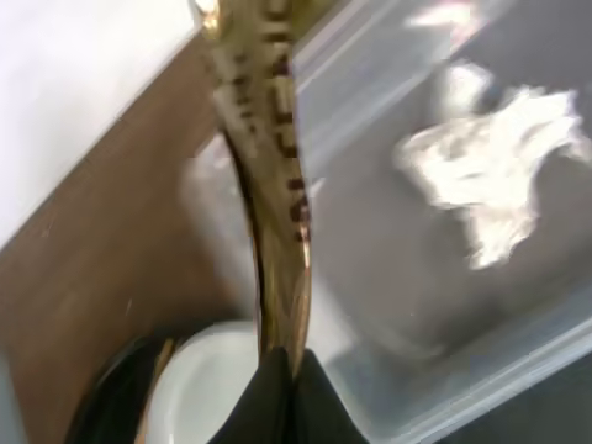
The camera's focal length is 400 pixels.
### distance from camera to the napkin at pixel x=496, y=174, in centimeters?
The camera is 24.6 centimeters from the napkin at pixel x=496, y=174.

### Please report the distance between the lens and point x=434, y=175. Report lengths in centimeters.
That's 26.7 centimeters.

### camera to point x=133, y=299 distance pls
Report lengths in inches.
Roughly 14.6 inches from the viewpoint.

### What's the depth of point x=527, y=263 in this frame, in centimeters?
Its depth is about 24.5 centimeters.

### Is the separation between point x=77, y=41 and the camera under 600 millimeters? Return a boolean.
true

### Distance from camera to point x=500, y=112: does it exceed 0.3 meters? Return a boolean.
false

